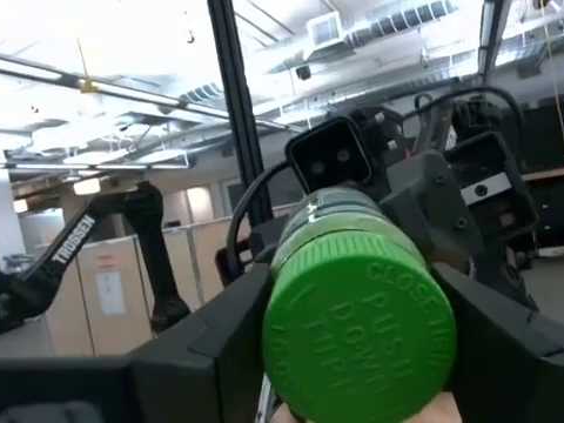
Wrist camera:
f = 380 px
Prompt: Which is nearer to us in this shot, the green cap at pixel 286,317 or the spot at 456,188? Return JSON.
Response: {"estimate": "green cap at pixel 286,317"}

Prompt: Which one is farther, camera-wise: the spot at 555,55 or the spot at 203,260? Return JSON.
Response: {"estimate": "spot at 555,55"}

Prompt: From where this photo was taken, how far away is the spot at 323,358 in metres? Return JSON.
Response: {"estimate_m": 0.08}

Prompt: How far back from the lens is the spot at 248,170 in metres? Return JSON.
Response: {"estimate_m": 0.65}

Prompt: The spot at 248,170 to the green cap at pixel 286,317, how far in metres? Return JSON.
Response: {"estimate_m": 0.58}

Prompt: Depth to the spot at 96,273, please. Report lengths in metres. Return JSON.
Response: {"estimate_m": 2.53}

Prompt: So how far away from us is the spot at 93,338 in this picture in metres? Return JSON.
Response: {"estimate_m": 2.63}

